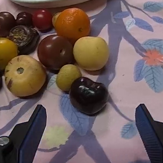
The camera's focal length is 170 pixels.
<question>Is the glossy dark plum at (89, 95) at a shallower depth than the white oval plate at (39, 2)? (yes/no)</question>
<answer>yes</answer>
<question>Find the distance between the spot at pixel (98, 128) and the camera. In centimeters, please.</question>
<answer>15.5 cm</answer>
<question>How far is the spot at pixel (98, 128) from the spot at pixel (66, 126) in centimeters?</question>
<answer>3.1 cm</answer>
